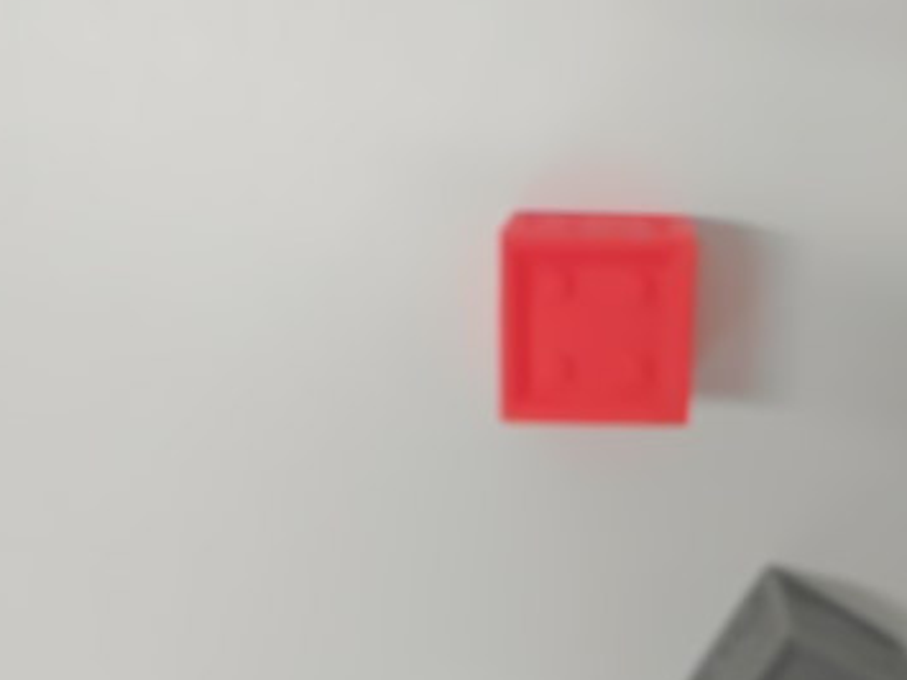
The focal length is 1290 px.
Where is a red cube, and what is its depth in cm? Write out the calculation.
Location: (594, 285)
Endpoints: (595, 419), (600, 215)
Size in the image = √((600 - 595)² + (419 - 215)²) = 204 px
Actual size ≈ 6.1 cm
Distance from the camera = focal length × actual size / size in the image = 1290 × 6.1 / 204 = 38.6 cm
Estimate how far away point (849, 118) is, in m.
0.394
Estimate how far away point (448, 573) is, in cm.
43.6
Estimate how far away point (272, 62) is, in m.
0.391
